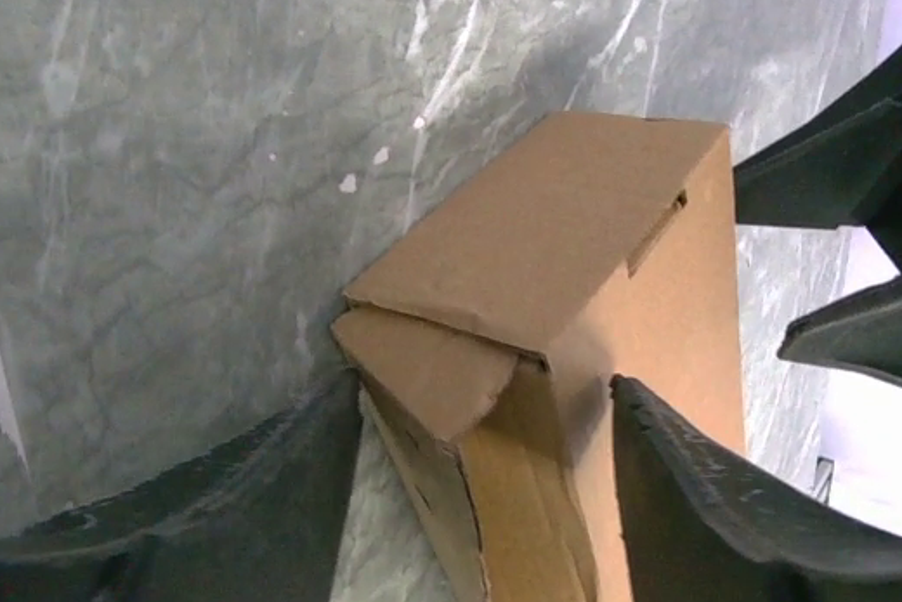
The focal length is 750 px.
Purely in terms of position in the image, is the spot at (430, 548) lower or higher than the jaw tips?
lower
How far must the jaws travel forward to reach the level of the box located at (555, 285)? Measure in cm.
1.2
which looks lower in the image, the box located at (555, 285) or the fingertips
the fingertips
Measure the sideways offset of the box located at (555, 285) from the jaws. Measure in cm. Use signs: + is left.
-1.4
